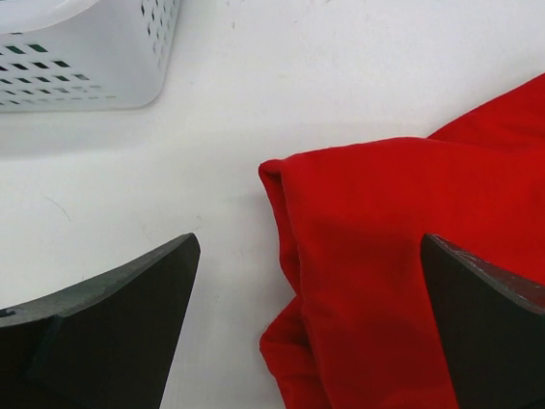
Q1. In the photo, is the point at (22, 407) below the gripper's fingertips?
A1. yes

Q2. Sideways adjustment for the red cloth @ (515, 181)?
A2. right: 10.0 cm

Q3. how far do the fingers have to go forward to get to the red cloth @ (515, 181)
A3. 3.6 cm

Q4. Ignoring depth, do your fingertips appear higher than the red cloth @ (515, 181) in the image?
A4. no

